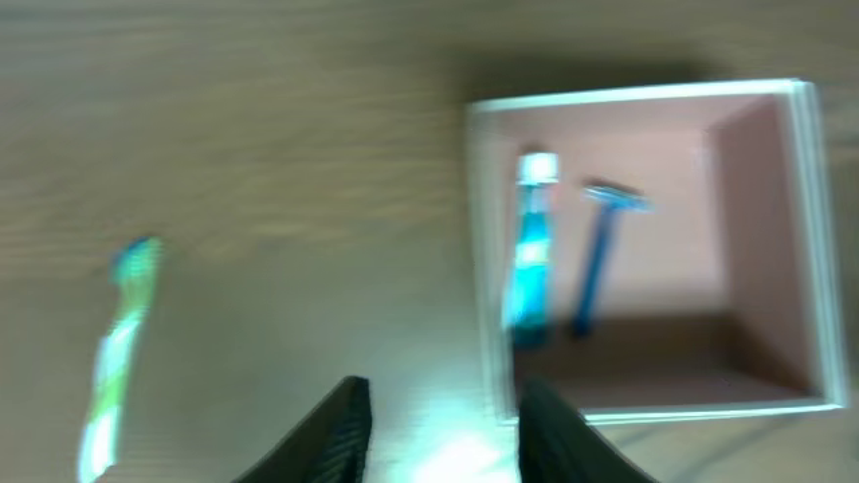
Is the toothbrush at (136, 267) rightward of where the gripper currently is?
No
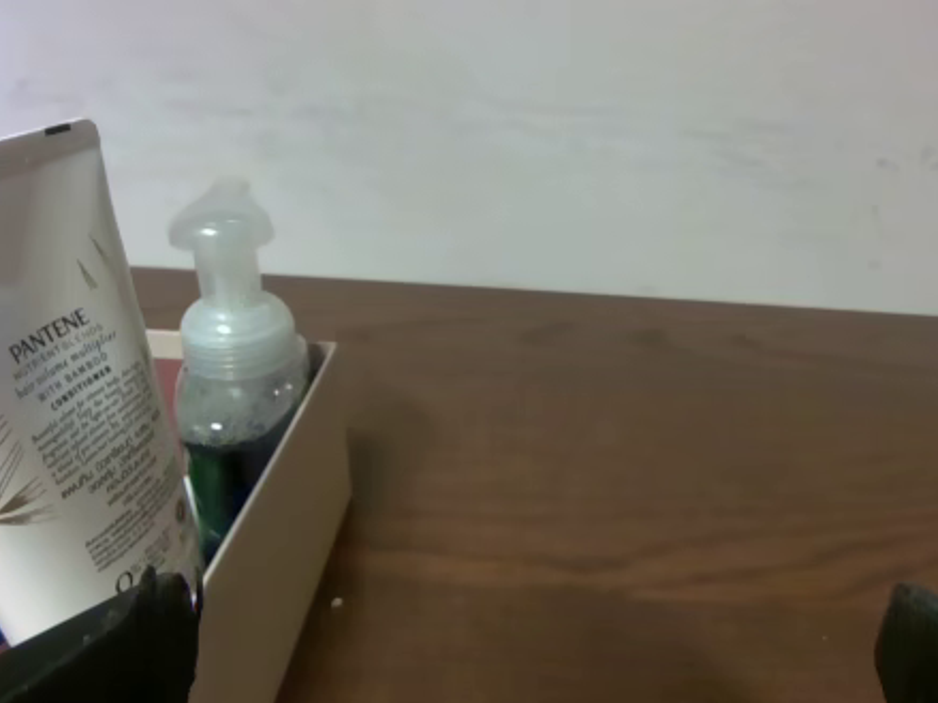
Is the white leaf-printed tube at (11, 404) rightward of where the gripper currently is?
No
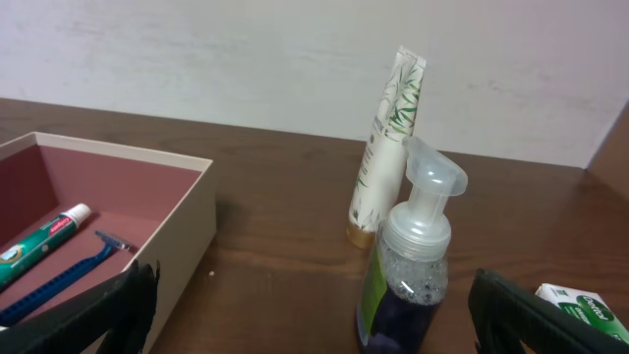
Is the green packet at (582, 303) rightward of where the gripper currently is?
Yes
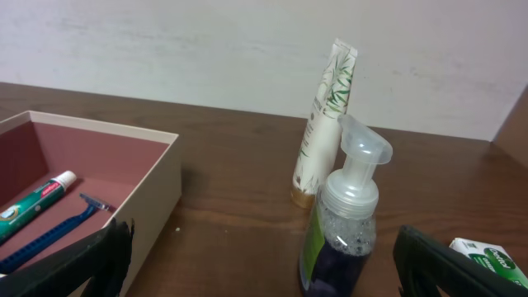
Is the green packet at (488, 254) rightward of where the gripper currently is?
Yes
